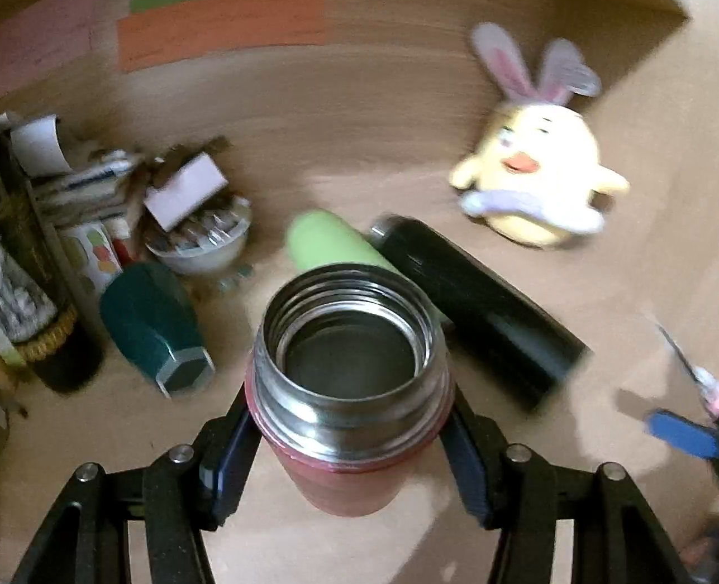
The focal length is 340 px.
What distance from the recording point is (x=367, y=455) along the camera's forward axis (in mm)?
83

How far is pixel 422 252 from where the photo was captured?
0.898ft

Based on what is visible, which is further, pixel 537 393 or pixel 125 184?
pixel 125 184

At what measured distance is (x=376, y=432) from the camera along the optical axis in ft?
0.269

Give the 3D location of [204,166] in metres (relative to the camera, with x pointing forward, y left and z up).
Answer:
(0.266, 0.136, 0.111)

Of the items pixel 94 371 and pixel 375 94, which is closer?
pixel 94 371

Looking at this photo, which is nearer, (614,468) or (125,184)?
(614,468)

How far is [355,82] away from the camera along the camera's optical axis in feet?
1.083

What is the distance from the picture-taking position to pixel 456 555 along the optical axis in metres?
0.150

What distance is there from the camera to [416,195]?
0.448 metres

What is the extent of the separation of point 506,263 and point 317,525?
33.0 cm

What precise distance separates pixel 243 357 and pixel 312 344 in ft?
0.528

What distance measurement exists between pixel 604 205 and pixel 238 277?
45.6 centimetres

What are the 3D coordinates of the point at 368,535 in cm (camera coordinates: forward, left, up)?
(16.2, -0.6, -14.1)

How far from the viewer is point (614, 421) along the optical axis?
0.701 feet

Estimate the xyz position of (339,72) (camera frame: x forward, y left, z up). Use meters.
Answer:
(0.316, 0.020, 0.238)

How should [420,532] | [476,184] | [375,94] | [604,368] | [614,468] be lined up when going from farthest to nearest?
[476,184] → [375,94] → [604,368] → [420,532] → [614,468]

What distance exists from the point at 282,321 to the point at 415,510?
0.151 meters

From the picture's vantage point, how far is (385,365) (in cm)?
11.6

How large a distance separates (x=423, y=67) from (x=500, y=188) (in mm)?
171

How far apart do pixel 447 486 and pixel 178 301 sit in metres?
0.224

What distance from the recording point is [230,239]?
29.1cm

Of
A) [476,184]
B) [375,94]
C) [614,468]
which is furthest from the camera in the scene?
[476,184]
